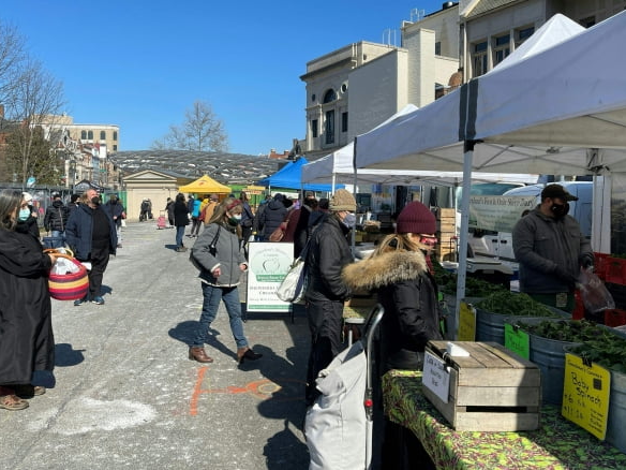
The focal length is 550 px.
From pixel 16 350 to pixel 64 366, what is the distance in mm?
1578

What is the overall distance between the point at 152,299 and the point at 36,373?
4.31m

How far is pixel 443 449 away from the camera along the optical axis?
2.22 m

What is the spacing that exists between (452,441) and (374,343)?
6.87 feet

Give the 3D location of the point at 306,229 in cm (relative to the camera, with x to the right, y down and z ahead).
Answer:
(-11, -9, 849)

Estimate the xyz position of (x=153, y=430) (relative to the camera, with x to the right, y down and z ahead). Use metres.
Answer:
(-1.27, 1.56, 4.36)

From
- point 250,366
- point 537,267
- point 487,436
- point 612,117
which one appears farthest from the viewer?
point 250,366

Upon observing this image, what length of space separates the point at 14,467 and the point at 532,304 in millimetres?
3583

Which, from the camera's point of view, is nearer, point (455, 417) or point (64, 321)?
point (455, 417)

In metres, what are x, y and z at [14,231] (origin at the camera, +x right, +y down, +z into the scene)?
(-2.49, -0.03, 4.56)

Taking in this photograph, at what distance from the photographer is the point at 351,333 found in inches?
176

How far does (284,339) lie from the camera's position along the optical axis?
24.0ft

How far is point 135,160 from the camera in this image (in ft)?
226

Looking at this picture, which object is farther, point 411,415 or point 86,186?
point 86,186

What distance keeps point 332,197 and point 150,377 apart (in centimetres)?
270

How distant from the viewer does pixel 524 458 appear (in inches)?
82.3

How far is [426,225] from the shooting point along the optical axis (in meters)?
3.35

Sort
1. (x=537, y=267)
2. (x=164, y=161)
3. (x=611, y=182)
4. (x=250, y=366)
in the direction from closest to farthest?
(x=537, y=267) < (x=250, y=366) < (x=611, y=182) < (x=164, y=161)

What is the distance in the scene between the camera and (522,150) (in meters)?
6.27

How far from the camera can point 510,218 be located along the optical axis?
1259 cm

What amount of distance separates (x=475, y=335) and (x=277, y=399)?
2.36 meters

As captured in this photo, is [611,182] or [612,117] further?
[611,182]

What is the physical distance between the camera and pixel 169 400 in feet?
16.5
